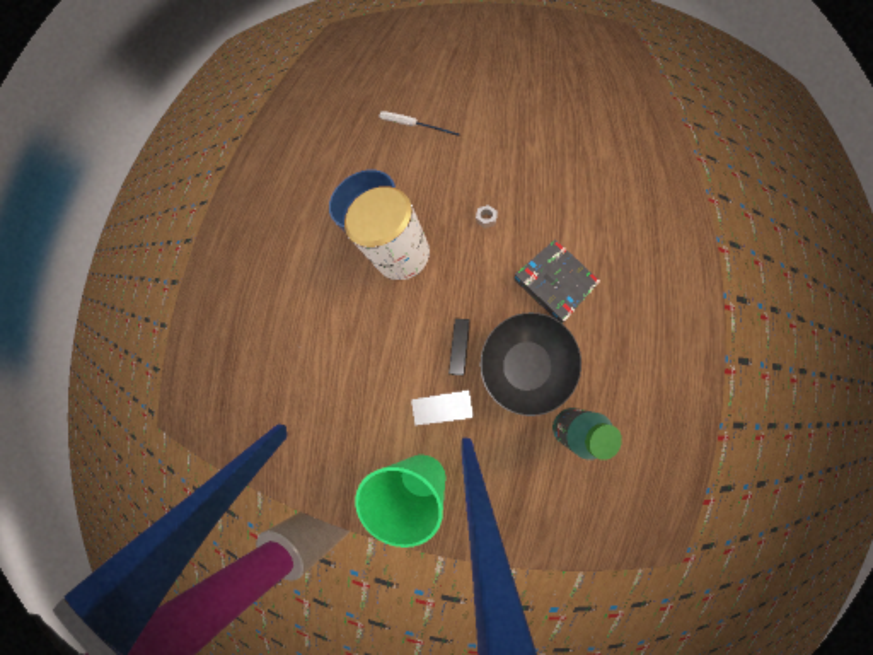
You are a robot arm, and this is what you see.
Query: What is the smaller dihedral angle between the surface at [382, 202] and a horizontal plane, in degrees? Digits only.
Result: 0
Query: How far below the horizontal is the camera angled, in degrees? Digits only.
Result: 76
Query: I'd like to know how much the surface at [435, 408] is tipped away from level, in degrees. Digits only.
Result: 0
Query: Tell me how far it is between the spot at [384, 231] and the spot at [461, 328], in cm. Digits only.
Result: 14.0
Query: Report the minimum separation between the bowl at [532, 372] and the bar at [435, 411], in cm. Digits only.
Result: 2.6
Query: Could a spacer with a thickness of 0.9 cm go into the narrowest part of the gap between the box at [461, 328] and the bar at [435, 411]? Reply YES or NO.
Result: YES
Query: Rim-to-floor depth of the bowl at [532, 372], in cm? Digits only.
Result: 3.8
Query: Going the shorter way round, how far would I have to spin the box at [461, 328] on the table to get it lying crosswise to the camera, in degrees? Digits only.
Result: 83
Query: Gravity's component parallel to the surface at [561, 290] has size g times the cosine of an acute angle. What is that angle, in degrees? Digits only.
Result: 77
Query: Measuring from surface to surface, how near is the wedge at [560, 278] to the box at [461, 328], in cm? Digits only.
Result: 7.6
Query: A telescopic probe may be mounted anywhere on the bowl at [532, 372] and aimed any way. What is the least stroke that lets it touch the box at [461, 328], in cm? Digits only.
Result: 2.2
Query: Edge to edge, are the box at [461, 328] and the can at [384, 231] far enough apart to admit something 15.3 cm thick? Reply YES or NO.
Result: NO
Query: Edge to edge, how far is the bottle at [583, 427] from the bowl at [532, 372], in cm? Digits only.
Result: 1.3
